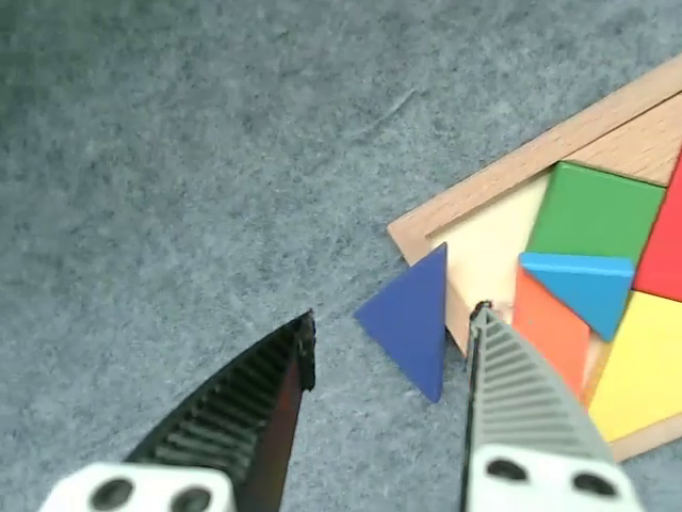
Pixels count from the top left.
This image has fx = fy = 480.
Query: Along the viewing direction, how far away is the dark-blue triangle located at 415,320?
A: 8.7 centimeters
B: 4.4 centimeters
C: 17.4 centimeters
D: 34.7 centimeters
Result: C
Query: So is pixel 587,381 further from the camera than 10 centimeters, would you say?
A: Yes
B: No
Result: A
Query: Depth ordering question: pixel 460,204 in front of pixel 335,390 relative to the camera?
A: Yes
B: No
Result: A
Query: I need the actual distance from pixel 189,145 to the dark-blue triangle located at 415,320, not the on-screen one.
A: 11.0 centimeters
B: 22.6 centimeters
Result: A
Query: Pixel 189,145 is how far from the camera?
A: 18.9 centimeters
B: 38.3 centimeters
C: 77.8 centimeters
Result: A
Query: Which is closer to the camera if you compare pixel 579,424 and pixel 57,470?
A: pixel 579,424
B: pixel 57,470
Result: A
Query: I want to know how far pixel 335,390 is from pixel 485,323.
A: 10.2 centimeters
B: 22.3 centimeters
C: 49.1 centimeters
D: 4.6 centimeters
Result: A
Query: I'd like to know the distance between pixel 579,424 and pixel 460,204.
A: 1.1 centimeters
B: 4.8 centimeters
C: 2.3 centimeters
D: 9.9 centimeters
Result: D
